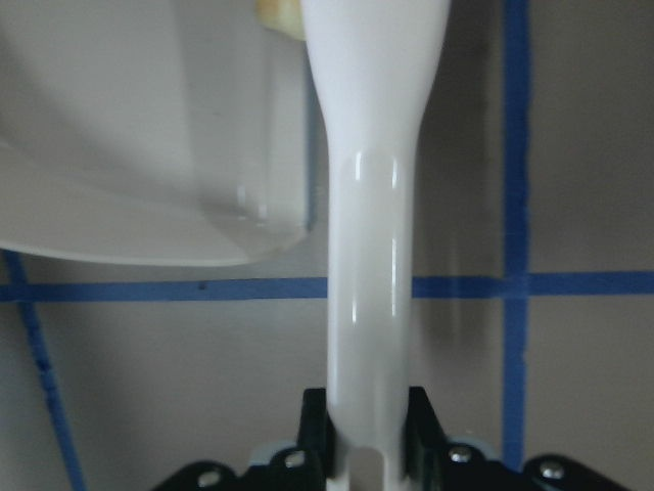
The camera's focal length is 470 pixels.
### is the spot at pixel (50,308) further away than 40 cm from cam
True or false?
False.

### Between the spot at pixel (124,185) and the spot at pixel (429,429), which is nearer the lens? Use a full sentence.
Comparing the spot at pixel (429,429) and the spot at pixel (124,185), the smaller distance from the camera belongs to the spot at pixel (429,429).

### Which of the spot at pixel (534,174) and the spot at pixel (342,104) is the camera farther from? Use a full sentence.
Between the spot at pixel (534,174) and the spot at pixel (342,104), the object deeper in the scene is the spot at pixel (534,174).

